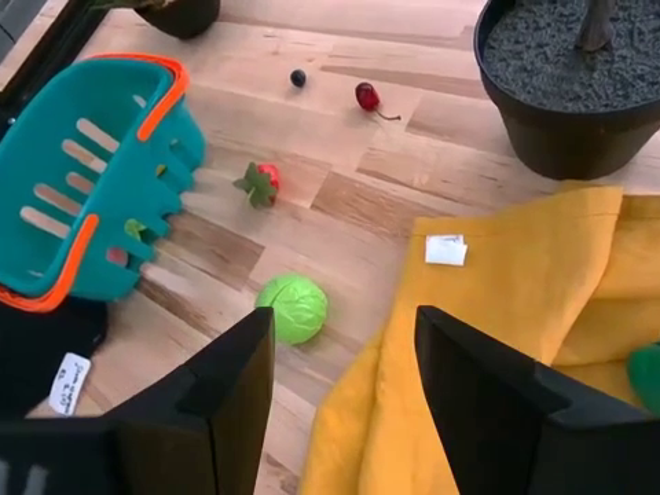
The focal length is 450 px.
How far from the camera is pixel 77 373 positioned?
387 mm

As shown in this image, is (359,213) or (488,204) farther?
(359,213)

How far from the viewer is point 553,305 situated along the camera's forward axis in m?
0.252

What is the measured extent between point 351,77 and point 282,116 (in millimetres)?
74

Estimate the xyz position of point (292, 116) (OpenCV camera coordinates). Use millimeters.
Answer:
(-36, -125, 424)

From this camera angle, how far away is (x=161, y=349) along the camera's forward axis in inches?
14.60

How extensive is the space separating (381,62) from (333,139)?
0.290 feet

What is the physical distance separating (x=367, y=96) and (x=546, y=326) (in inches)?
9.15

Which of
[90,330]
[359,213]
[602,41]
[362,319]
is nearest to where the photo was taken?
[602,41]

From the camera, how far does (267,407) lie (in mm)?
94

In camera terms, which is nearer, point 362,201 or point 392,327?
point 392,327

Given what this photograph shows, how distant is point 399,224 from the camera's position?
341 mm

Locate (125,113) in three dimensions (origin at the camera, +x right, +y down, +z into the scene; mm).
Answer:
(-215, -141, 458)

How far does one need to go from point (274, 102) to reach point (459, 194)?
212mm

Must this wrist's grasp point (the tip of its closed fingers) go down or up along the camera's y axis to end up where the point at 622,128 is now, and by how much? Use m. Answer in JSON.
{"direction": "up", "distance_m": 0.079}

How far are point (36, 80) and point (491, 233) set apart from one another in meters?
0.648

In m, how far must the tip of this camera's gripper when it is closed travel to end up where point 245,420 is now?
0.041

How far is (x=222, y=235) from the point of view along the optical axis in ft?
1.300

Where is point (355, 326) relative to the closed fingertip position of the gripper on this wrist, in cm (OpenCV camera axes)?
(1.2, 3.8, 21.1)

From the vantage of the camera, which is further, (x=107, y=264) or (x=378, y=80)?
(x=378, y=80)

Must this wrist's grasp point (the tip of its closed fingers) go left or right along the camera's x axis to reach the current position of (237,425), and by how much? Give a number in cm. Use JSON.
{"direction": "left", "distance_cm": 2.0}

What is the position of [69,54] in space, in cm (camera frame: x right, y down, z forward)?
(-37.3, -27.6, 61.6)

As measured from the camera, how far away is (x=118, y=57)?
41.3cm

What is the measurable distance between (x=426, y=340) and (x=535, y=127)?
198 millimetres

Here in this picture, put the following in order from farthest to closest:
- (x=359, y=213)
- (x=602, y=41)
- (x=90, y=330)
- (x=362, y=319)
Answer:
(x=90, y=330)
(x=359, y=213)
(x=362, y=319)
(x=602, y=41)

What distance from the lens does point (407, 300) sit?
299 mm

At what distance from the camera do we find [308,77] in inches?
17.25
